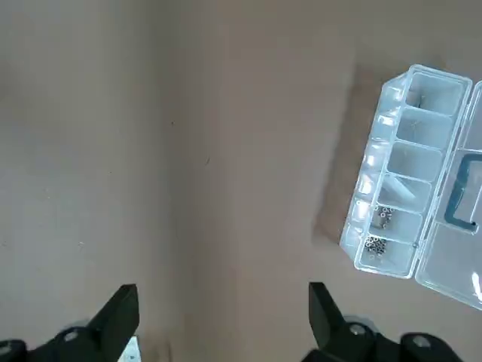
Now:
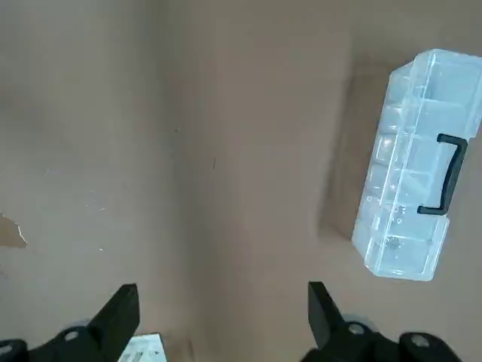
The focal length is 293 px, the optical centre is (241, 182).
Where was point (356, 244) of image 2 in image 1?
[344, 247]
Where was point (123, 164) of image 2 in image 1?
[113, 154]
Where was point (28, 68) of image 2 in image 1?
[19, 47]
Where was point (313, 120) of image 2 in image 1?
[308, 123]
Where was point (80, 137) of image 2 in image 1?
[69, 123]
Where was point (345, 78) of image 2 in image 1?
[340, 84]
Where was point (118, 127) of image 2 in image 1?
[111, 116]
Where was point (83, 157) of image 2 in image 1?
[71, 145]
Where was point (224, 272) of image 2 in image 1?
[210, 272]
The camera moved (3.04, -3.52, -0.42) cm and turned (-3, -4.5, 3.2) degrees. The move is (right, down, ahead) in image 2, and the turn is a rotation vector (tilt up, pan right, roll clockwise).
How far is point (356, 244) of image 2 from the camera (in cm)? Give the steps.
Match in image 1: (344, 247)
Lens distortion: small
Corrected for the turn = (344, 247) rotated by (3, 4.5, -3.2) degrees = (373, 226)
Parallax in y = 226 - 244 = -18 px
Pixels from centre = 226 - 182 = 44 px
Depth = (focal length * move down - pixels from centre * move ahead) / parallax = (293 * (-3.52) - 44 * (-0.42)) / (-18) = (-1031.36 - (-18.48)) / (-18) = -1012.88 / (-18) = 56.3 cm
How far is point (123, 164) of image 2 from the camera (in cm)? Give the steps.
Match in image 1: (113, 154)
Lens distortion: small
Corrected for the turn = (113, 154) rotated by (3, 4.5, -3.2) degrees = (137, 146)
Parallax in y = 146 - 164 = -18 px
Pixels from centre = 146 - 182 = -36 px
Depth = (focal length * move down - pixels from centre * move ahead) / parallax = (293 * (-3.52) - (-36) * (-0.42)) / (-18) = (-1031.36 - 15.12) / (-18) = -1046.48 / (-18) = 58.1 cm
